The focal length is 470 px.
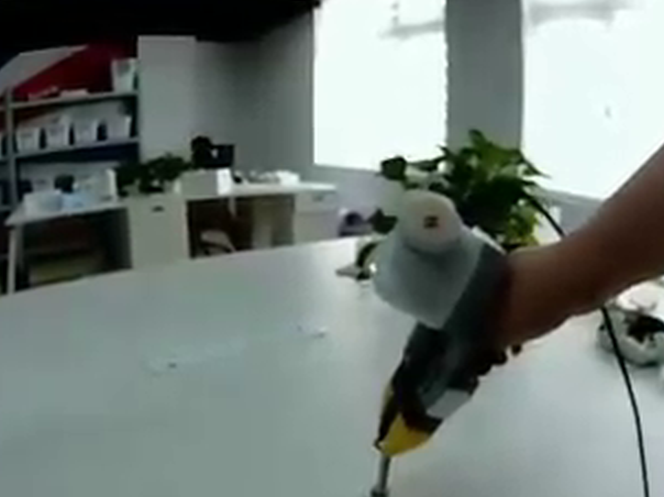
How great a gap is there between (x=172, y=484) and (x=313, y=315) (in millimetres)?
498

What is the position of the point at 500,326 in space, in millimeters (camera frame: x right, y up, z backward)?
(113, -47, -294)

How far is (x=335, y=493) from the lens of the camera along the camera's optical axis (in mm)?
383

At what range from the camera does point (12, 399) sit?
19.52 inches

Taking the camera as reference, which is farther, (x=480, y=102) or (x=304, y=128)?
(x=304, y=128)

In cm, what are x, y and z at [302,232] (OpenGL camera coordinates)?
(-21.5, 12.2, -343.6)

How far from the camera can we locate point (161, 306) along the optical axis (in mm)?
882

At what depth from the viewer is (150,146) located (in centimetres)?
533.0

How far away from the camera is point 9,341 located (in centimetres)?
68.2

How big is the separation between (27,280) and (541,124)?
3881 mm

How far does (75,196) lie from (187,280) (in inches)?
96.63

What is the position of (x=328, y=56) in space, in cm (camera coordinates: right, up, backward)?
(1.5, 199.1, -451.9)

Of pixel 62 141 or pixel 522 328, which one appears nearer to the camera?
pixel 522 328

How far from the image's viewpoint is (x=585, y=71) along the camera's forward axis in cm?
227.4

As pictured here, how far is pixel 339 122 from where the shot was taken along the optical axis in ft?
14.640

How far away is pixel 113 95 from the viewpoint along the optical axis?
499.1 cm

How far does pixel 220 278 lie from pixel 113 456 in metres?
0.687

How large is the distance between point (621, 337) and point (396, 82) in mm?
3424

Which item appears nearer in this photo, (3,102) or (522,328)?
(522,328)

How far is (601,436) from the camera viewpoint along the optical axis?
0.480 metres

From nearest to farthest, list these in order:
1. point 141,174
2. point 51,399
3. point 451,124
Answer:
point 51,399
point 451,124
point 141,174

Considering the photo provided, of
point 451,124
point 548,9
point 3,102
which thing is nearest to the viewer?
point 548,9

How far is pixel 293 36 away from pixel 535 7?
10.213 ft
